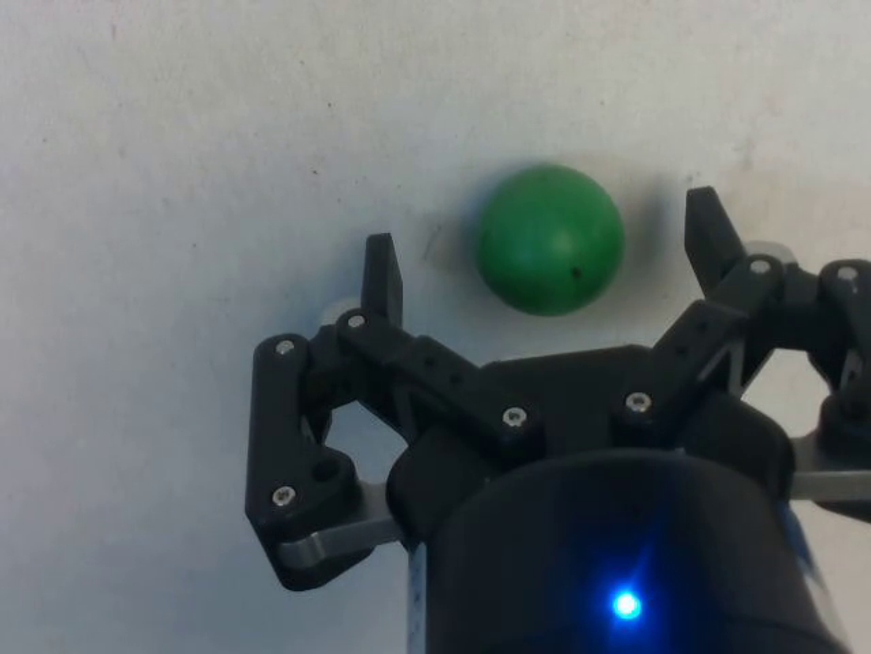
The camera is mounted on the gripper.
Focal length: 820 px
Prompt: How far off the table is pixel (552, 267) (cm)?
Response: Approx. 4.0 centimeters

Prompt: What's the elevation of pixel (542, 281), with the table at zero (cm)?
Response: Approx. 4.0 centimeters

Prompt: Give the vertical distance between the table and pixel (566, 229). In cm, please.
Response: Approx. 3.6 centimeters

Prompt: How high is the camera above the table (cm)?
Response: Approx. 22.7 centimeters

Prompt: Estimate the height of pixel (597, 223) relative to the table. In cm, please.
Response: Approx. 3.3 centimeters

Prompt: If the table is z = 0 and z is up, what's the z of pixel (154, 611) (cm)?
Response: Approx. 0.0 centimeters

